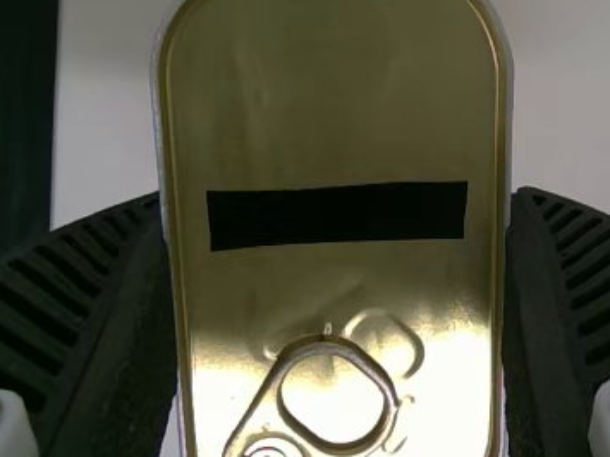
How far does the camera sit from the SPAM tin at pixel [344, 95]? 0.103 m
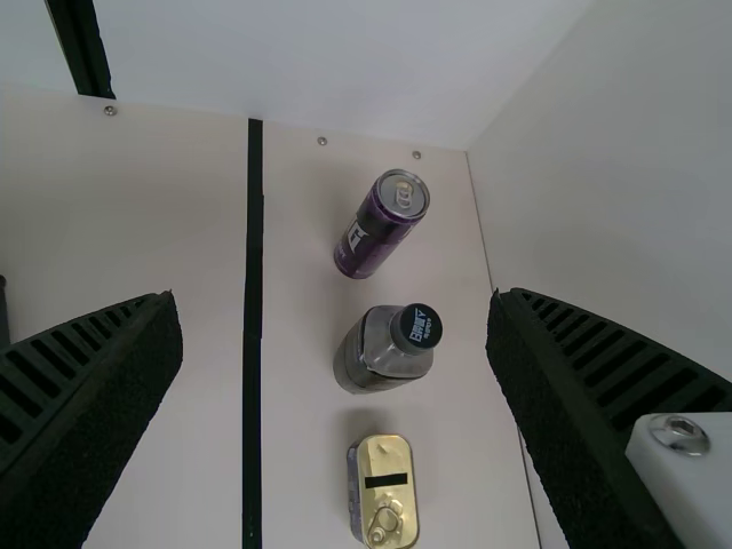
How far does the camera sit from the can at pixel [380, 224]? 0.432 m
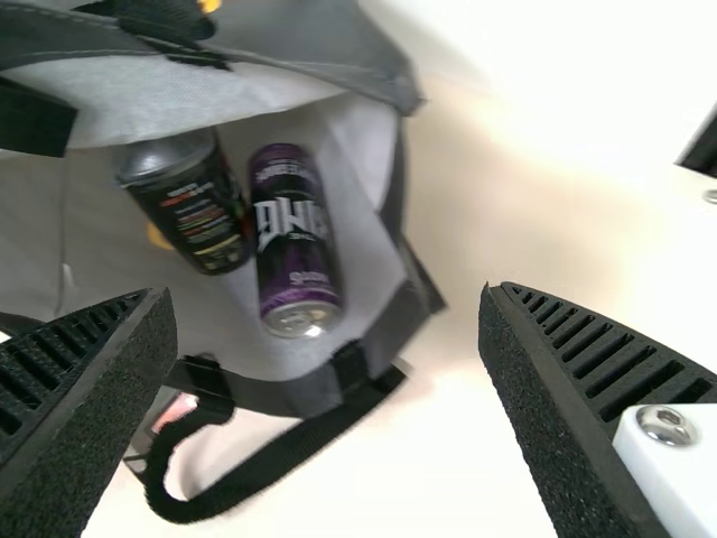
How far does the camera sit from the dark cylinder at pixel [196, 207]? 0.301 m
